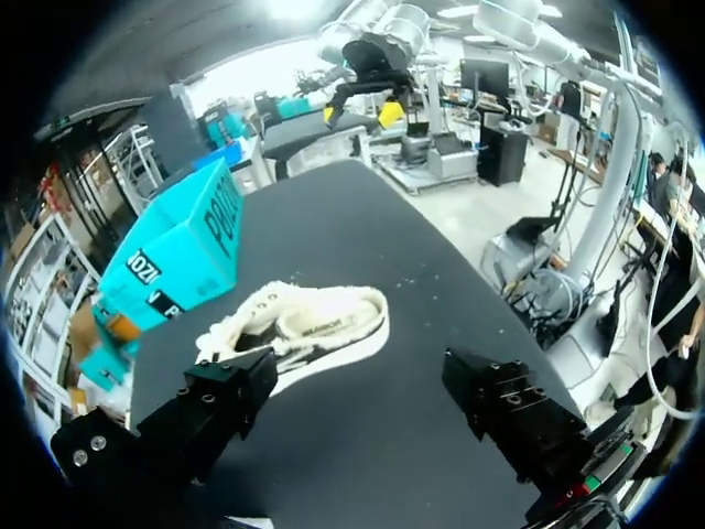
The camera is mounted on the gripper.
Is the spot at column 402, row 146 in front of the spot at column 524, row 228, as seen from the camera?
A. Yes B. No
B.
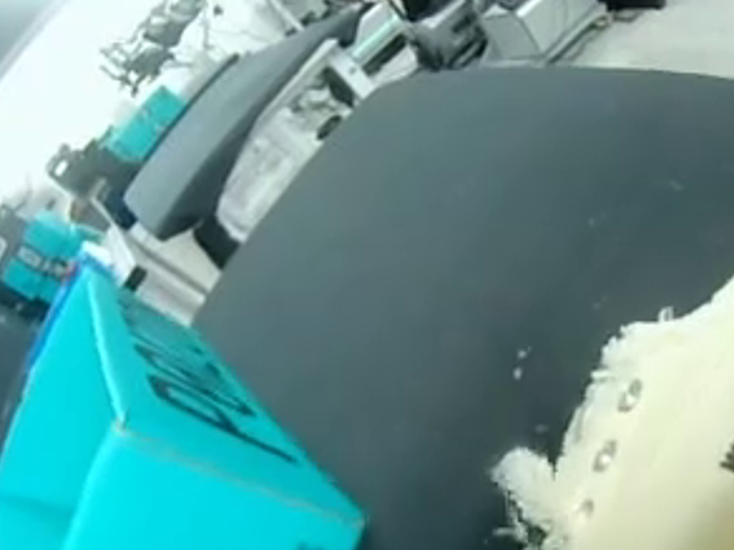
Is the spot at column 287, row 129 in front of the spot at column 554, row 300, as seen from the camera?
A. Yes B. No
B.
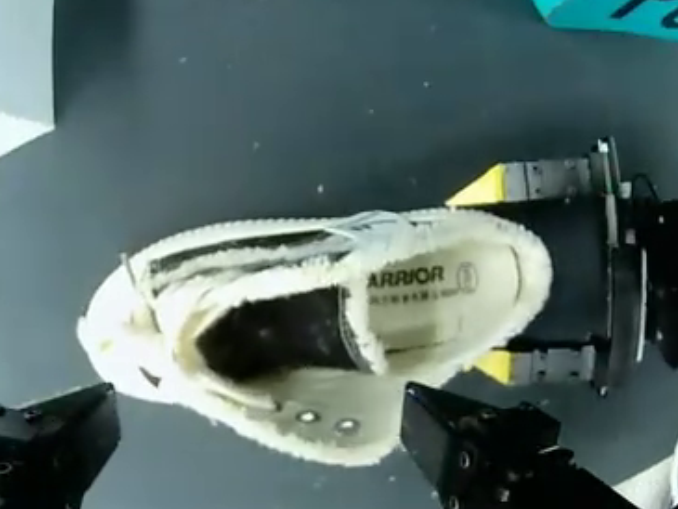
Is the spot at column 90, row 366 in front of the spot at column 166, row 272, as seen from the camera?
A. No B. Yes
A.
